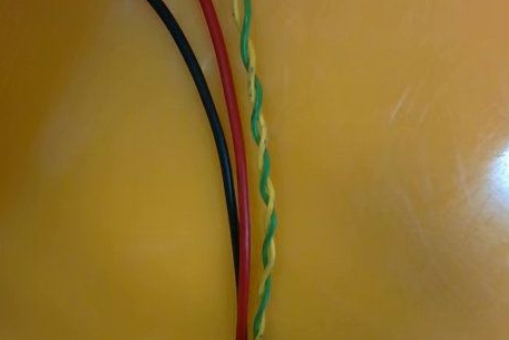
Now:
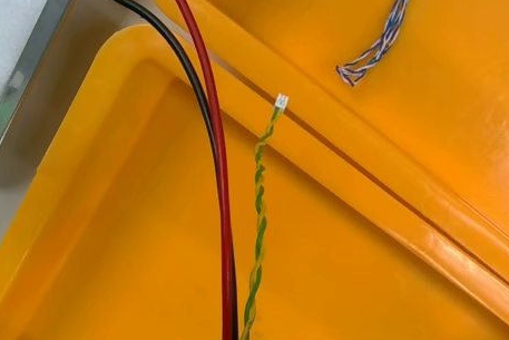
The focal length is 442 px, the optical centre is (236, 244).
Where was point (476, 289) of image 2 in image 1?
out of view
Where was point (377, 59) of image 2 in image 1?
out of view
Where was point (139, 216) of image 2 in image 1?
[94, 120]
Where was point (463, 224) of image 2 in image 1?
out of view
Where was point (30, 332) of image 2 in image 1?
out of view
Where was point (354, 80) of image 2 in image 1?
out of view
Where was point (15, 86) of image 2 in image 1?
out of view
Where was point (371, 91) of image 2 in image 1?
out of view
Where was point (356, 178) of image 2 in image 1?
out of view
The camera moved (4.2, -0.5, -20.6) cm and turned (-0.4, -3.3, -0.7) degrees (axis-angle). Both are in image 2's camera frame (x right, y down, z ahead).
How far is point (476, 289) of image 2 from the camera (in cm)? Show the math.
In image 1: out of view, so can't triangulate
Depth ≈ 21.1 cm
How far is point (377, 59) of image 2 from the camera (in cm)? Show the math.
In image 1: out of view, so can't triangulate
Depth ≈ 23.8 cm
